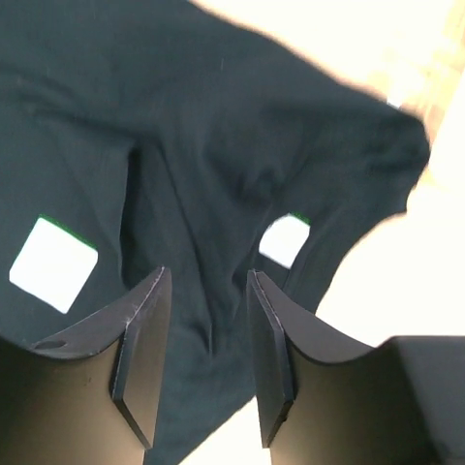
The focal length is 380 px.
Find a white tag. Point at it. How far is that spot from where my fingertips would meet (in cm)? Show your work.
Where the fingertips would meet: at (206, 277), depth ~ 14.9 cm
White tag: at (53, 265), depth ~ 27.6 cm
Ahead = object depth - fingertip depth = 27.6 - 14.9 = 12.7 cm
Right of the fingertips ~ -11.4 cm
Down from the fingertips ~ 0.7 cm
Straight-line distance = sqrt(ahead**2 + right**2 + down**2) = sqrt(12.7**2 + (-11.4)**2 + 0.7**2) = 17.1 cm
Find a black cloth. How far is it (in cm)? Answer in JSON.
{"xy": [146, 123], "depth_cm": 26.5}
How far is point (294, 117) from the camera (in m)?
0.265
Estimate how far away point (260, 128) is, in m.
0.266
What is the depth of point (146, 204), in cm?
27.0
